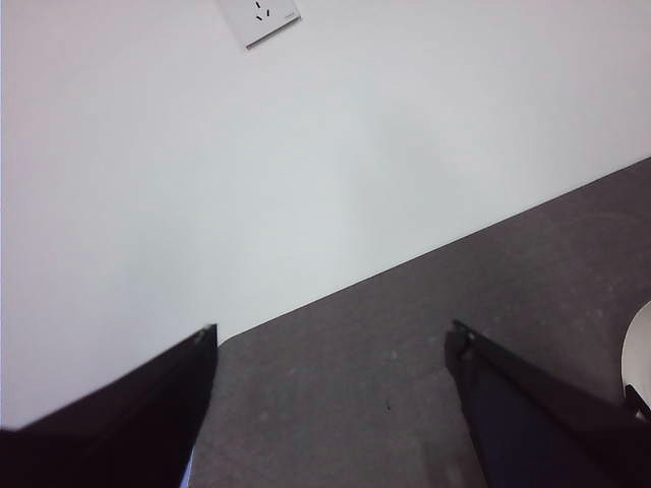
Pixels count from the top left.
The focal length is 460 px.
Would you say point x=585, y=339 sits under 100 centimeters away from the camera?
Yes
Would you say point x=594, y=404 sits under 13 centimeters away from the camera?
Yes
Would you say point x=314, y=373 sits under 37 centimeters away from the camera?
No
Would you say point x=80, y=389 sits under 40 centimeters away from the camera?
No
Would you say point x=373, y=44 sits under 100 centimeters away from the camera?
Yes
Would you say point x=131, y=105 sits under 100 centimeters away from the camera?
Yes
